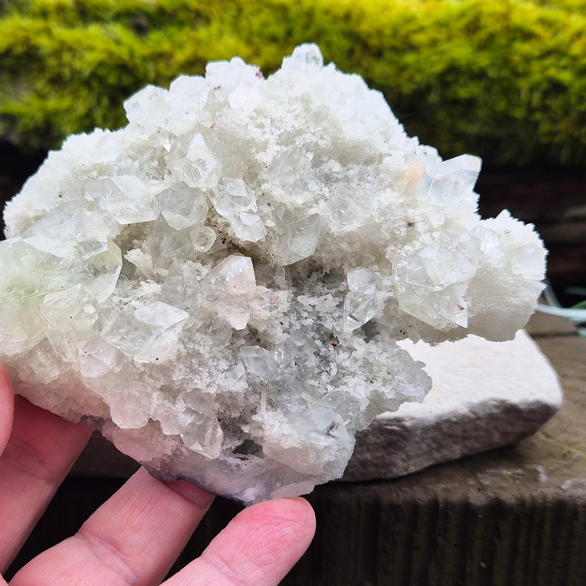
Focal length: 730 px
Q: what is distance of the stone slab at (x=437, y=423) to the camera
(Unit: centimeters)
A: 23.3
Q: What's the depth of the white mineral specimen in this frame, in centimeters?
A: 17.3
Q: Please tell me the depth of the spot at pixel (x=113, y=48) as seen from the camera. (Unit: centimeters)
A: 31.3
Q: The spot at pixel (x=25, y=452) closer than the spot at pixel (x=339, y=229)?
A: No.
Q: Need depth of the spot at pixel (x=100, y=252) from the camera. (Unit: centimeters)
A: 17.8
